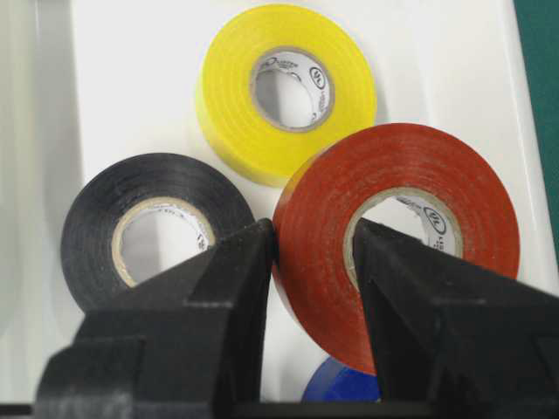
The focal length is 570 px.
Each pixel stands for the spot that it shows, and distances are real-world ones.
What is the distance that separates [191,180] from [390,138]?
3.43 inches

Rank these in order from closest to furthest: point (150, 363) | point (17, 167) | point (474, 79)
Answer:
point (150, 363) < point (17, 167) < point (474, 79)

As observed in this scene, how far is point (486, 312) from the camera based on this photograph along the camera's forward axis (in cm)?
8.5

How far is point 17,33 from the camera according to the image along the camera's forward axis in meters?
0.21

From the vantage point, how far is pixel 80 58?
228mm

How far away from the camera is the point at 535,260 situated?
0.777 feet

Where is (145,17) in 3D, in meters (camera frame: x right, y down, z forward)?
(-0.055, -0.084, 0.238)

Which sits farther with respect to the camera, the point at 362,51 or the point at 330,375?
the point at 362,51

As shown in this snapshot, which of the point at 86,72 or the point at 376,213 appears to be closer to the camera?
the point at 86,72

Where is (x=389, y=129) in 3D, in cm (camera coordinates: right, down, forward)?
(3.1, -2.4, 15.3)

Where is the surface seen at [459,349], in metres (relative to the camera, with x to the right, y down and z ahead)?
(0.025, 0.018, 0.078)

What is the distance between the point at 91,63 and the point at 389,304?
16.9 cm

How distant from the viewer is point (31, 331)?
209 mm

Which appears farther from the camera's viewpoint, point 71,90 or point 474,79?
point 474,79

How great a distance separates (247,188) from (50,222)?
0.258 ft

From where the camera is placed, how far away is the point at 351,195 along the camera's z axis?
15.2 centimetres

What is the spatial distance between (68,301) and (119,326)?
143mm

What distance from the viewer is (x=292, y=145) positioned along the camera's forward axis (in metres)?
0.23

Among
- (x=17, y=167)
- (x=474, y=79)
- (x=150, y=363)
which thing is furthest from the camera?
(x=474, y=79)

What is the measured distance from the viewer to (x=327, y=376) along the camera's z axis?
8.87 inches

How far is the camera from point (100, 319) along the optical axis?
8.4cm

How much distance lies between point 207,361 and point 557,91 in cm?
28.0

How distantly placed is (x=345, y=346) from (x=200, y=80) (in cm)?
12.1
